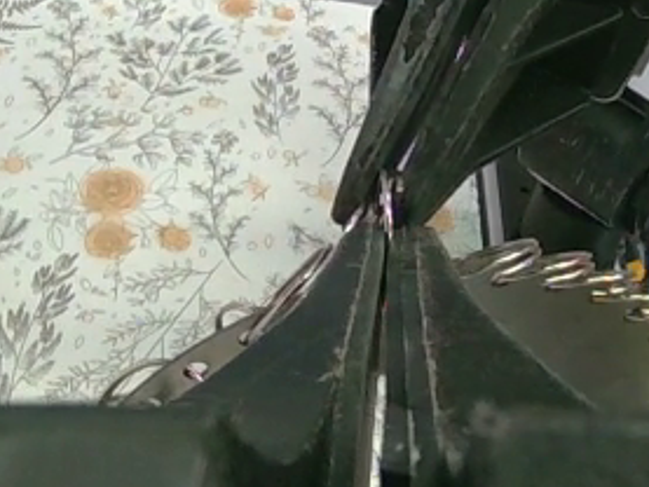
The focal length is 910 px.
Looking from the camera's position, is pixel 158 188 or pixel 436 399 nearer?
pixel 436 399

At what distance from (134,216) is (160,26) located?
7.80 inches

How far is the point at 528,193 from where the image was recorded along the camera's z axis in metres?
0.605

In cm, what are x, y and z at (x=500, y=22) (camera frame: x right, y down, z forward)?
(3.0, -3.8, 15.2)

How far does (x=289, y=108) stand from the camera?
0.667 m

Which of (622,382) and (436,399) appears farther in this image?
(622,382)

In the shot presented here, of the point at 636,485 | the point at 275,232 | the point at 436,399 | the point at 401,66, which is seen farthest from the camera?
the point at 275,232

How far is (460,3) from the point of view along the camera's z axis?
0.503ft

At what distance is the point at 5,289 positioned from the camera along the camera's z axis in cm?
54.0

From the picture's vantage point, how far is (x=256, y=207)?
1.972 ft

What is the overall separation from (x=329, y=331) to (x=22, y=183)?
53.0cm

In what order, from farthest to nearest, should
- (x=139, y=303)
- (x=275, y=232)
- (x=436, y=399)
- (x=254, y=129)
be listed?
(x=254, y=129), (x=275, y=232), (x=139, y=303), (x=436, y=399)

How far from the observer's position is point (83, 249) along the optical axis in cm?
56.4

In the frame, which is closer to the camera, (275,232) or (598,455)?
(598,455)

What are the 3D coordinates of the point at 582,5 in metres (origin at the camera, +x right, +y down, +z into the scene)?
(0.054, -0.049, 0.182)

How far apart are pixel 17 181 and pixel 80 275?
8.7 cm

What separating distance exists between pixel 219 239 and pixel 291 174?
76 mm

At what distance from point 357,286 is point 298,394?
0.106ft

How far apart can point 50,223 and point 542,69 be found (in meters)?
0.435

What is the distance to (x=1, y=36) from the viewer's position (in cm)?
68.2

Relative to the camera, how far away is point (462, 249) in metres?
0.598

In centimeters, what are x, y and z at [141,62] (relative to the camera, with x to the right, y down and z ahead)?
(-13.5, -13.6, 68.1)

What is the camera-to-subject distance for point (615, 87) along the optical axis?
202 millimetres
